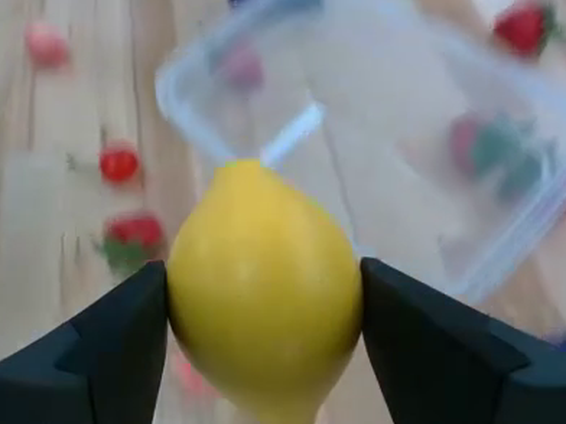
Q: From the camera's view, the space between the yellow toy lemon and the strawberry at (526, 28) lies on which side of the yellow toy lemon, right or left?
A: right
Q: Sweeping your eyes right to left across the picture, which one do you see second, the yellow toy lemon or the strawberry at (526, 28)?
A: the yellow toy lemon
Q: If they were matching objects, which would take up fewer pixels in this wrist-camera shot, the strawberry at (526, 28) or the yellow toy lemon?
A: the strawberry
